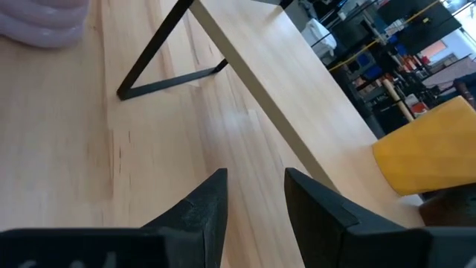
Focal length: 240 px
To line the gripper up with the pale wooden board seen at column 283, row 74, it should move 0.033 m right and 0.031 m up.
